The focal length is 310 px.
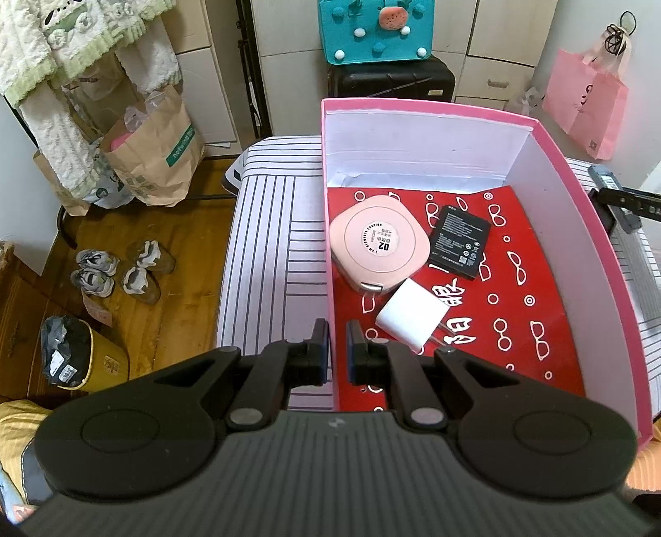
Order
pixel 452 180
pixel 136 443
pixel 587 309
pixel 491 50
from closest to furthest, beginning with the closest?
pixel 136 443 < pixel 587 309 < pixel 452 180 < pixel 491 50

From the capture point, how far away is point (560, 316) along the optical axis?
214 millimetres

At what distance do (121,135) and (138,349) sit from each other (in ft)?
2.342

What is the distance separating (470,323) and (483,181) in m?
0.162

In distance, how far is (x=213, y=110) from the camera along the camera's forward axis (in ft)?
3.517

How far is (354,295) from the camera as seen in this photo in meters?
0.251

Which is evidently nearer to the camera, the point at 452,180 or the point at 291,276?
the point at 291,276

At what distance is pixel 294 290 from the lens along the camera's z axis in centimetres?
26.2

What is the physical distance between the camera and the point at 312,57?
0.835 m

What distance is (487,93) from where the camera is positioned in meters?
1.028

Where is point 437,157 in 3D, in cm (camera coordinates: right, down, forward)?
(10.0, -9.3, 27.8)

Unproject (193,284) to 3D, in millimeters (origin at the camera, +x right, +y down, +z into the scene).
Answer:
(-488, 108, 994)

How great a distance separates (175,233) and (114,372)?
592 mm

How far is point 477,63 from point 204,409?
125.6cm

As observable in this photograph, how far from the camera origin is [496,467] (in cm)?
4.1

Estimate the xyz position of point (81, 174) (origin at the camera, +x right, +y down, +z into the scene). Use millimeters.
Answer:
(-646, -201, 574)

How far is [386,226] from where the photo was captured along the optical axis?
0.248 m

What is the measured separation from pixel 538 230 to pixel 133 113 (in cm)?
109.3

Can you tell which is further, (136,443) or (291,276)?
(291,276)

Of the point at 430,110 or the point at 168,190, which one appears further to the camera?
the point at 168,190

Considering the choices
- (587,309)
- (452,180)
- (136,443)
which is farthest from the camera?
(452,180)

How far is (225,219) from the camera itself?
1.130 meters

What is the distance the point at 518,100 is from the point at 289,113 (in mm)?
934
